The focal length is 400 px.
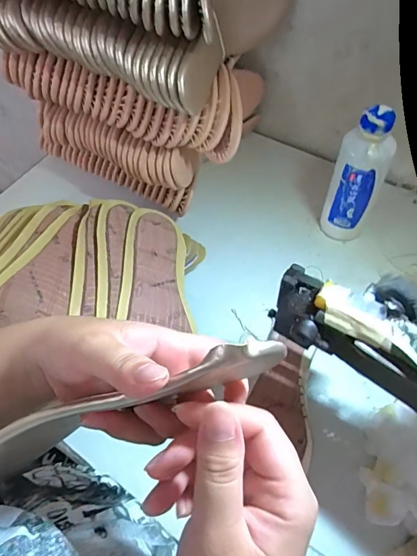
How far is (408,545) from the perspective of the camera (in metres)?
0.355

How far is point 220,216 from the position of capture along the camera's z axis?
57.4 cm

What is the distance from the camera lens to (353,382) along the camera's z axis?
0.437 metres

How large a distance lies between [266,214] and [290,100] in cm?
16.9

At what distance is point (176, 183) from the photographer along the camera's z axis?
489mm

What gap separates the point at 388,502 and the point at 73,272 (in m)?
0.373

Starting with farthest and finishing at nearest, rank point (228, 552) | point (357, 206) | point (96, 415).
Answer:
1. point (357, 206)
2. point (96, 415)
3. point (228, 552)

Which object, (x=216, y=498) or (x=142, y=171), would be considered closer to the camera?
(x=216, y=498)

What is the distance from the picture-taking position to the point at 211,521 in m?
0.175

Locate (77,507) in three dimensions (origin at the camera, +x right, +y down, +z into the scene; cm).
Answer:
(-9.9, 17.4, 30.6)

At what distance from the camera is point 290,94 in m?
0.569

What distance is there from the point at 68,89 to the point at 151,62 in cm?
13.3

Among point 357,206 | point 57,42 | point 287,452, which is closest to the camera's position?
point 287,452

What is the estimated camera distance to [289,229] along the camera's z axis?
0.553 m

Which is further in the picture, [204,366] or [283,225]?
[283,225]

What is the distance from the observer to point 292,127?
24.09 inches

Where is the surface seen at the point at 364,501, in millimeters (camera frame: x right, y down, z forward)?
(146, 209, 378)

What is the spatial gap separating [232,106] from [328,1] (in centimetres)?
17.5

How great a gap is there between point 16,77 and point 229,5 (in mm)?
259

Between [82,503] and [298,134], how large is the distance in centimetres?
55.1

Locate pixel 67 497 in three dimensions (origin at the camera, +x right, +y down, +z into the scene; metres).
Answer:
(-0.108, 0.169, 0.310)

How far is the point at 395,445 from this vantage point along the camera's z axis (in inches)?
15.36

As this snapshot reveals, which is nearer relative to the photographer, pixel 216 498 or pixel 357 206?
pixel 216 498
